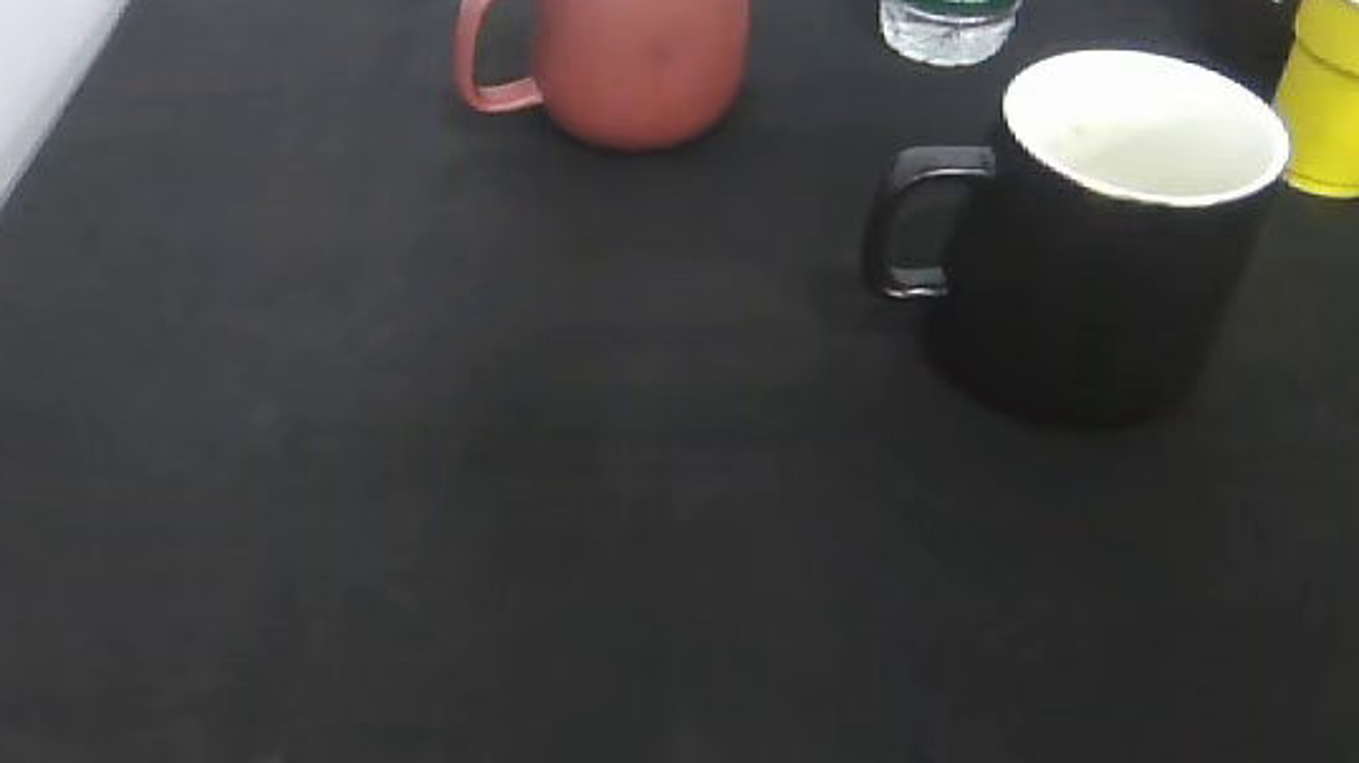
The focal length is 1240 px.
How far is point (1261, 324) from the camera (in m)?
0.427
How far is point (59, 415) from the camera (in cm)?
40.1
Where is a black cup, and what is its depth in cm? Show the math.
Position in the image: (1107, 236)
Endpoints: (990, 402), (1133, 51)
Size in pixels = √((1133 − 990)² + (402 − 51)²) = 379 px
Physical size ≈ 11.8 cm
Distance from the camera = focal length × physical size ÷ size in pixels = 1240 × 11.8 ÷ 379 = 38.6 cm
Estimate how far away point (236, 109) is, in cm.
52.7
